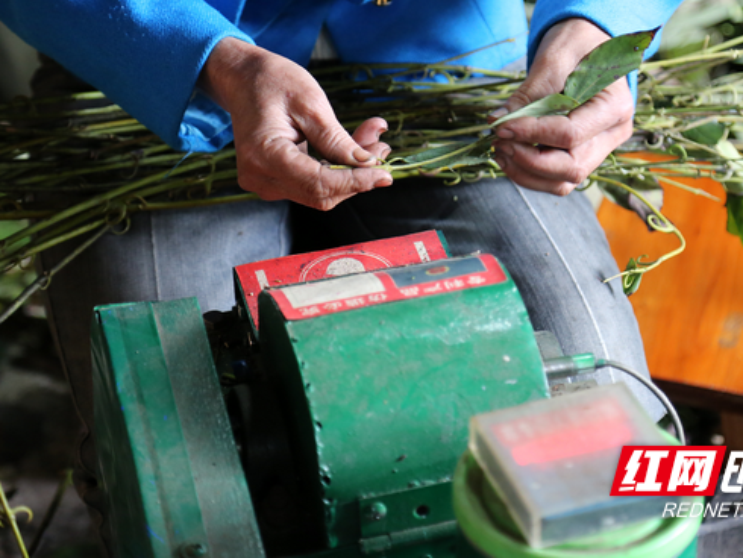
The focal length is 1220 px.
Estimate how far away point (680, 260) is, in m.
1.338
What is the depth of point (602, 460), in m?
0.587
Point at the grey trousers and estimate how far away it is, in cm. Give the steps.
Location: (407, 206)
Edges: (52, 284), (611, 257)
Size in the image = √((611 - 52)² + (284 - 257)²) = 560 px
True size ≈ 48.5 cm
Distance from the camera = focal length · true size / size in the image = 1220 · 48.5 / 560 = 105.7 cm
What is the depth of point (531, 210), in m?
1.080
